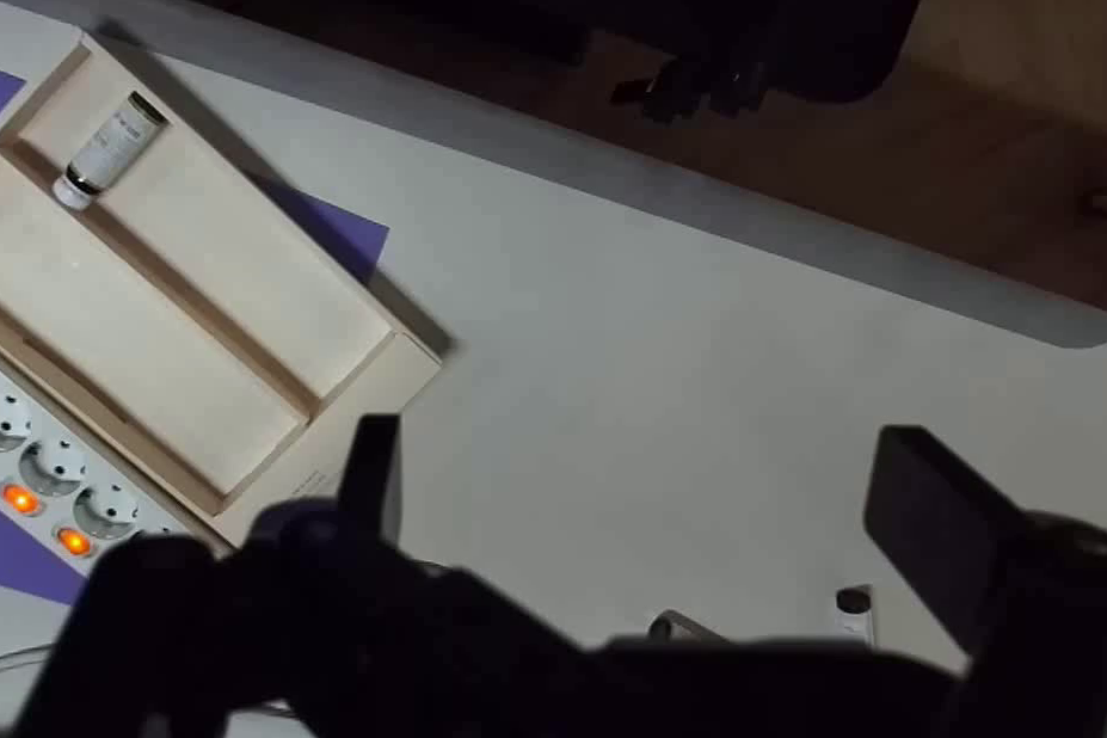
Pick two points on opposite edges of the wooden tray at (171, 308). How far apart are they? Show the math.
Actual size ~ 18.4 cm
Edge pixels: (69, 410), (262, 194)
Size in pixels = sqrt((262 - 69)**2 + (410 - 194)**2) = 290 px
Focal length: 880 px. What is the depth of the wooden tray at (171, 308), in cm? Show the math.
Depth = focal length * actual size / size in pixels = 880 * 18.4 / 290 = 55.8 cm
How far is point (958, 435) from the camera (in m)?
0.652
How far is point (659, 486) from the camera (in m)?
0.637
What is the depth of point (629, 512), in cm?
64.1
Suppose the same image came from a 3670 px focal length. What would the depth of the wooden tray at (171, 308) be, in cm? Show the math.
Depth = focal length * actual size / size in pixels = 3670 * 18.4 / 290 = 232.9 cm
